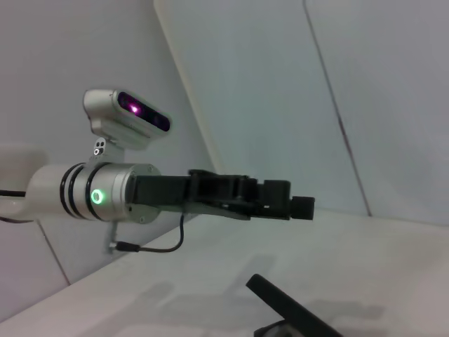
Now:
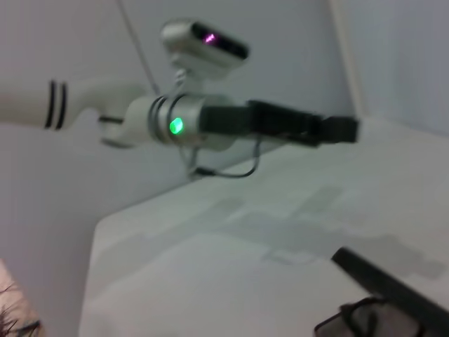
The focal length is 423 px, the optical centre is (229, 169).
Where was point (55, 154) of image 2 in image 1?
out of view
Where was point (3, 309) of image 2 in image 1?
out of view
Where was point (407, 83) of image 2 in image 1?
[261, 166]
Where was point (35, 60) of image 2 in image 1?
out of view
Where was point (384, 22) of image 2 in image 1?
[232, 118]
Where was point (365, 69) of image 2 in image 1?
[226, 158]
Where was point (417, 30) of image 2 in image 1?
[258, 122]
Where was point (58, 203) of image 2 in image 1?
out of view
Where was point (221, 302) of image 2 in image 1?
out of view
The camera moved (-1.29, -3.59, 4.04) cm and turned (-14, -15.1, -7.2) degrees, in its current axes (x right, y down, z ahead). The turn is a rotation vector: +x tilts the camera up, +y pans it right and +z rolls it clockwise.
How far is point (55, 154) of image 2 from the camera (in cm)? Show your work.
Match in image 1: out of view, so can't triangulate
Depth by eye ≈ 74.8 cm
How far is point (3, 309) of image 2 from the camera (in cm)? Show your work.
Match in image 1: out of view, so can't triangulate
Depth by eye ≈ 181.3 cm
